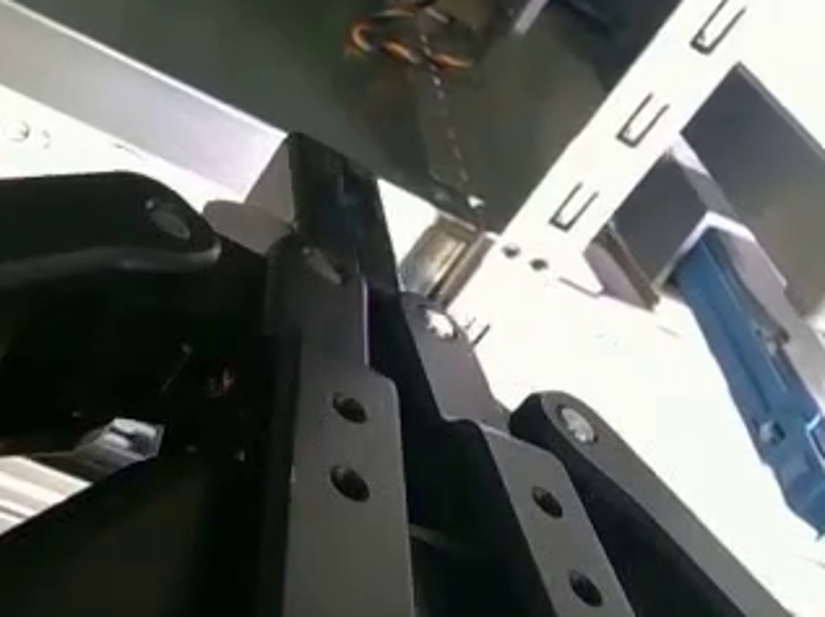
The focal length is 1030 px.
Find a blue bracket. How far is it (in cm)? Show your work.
Pixel: (782, 412)
Edges: (734, 402), (794, 372)
Span in pixels = √((794 - 734)² + (402 - 372)²) = 67 px
Real span ≈ 2.0 cm
Distance from the camera = focal length × real span / span in pixels = 1030 × 2.0 / 67 = 30.7 cm
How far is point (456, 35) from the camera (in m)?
0.30
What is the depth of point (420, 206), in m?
0.23
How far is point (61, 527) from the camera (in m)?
0.08
